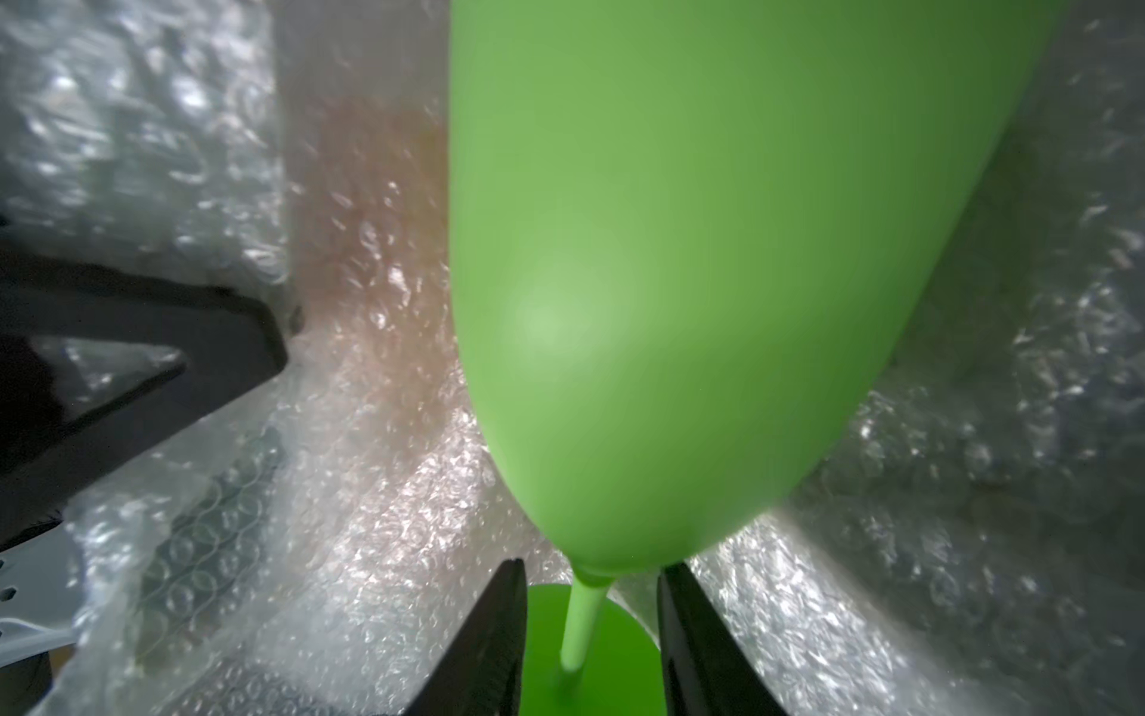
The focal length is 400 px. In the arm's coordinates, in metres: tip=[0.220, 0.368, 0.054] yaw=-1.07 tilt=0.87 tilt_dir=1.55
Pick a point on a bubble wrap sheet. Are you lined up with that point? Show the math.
Bubble wrap sheet: pixel (968, 620)
Where the gripper would land, going straight down: (584, 584)
Error right in the image ≈ 0.065 m
Error up in the image ≈ 0.003 m
Image right, in the arm's axes = (cos(yaw), sin(yaw)) = (cos(-1.07), sin(-1.07)) = (0.480, -0.877)
Image up, in the arm's axes = (-sin(yaw), cos(yaw)) = (0.877, 0.480)
Move = error right × image right + error up × image up = 0.065 × (0.480, -0.877) + 0.003 × (0.877, 0.480) = (0.034, -0.056) m
New position = tip + move = (0.220, 0.368) + (0.034, -0.056) = (0.254, 0.312) m
Distance to move = √(0.034² + (-0.056)²) = 0.066 m
Lined up (within 0.02 m)? 0.066 ≥ 0.02, so no
